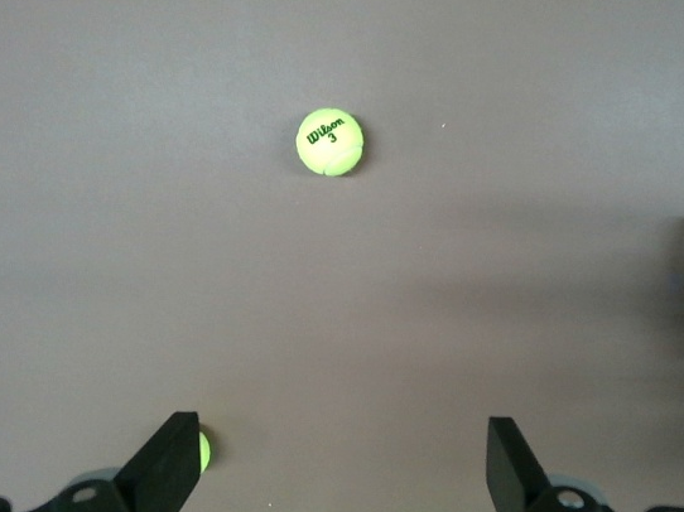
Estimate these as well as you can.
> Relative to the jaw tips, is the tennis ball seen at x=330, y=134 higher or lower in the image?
Higher
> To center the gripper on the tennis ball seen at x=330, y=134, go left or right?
Left
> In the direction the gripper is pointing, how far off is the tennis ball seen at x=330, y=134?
13.2 in
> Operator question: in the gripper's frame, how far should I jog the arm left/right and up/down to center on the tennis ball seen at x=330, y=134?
1.4 in to the left, 6.2 in up
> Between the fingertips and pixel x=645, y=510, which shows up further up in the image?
The fingertips
